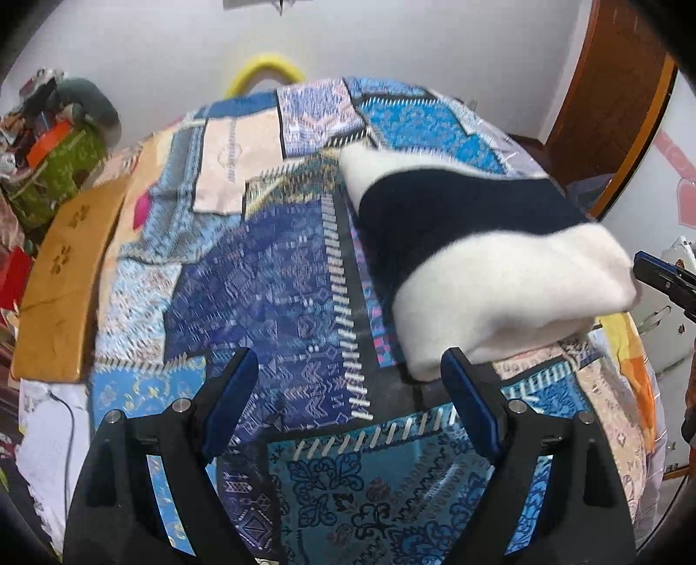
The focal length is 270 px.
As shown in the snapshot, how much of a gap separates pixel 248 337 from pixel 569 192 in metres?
2.029

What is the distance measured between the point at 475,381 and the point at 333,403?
11.4cm

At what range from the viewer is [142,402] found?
19.3cm

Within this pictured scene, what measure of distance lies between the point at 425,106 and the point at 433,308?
574 mm

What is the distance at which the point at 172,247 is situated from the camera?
0.315m

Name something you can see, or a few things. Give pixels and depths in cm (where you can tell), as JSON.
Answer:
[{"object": "wooden door", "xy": [609, 100]}, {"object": "cluttered green box", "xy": [57, 169]}, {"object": "patterned bedspread", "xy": [270, 269], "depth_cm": 23.9}, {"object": "low wooden table", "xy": [65, 278]}]

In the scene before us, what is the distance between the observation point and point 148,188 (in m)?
0.377

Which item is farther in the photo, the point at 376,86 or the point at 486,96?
the point at 486,96

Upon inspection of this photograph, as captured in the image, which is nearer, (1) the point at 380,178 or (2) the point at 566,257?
(2) the point at 566,257

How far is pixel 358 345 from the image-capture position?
0.198m

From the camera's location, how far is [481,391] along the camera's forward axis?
0.255 feet

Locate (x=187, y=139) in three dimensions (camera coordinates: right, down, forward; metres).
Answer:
(-0.343, -0.300, 0.435)

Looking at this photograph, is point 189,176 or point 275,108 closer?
point 189,176

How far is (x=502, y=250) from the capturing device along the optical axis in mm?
137

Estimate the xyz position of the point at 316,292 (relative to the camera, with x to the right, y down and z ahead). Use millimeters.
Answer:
(-28, 10, 227)

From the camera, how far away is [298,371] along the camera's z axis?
190mm

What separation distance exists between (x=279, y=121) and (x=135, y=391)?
539mm

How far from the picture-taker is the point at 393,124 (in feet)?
1.570
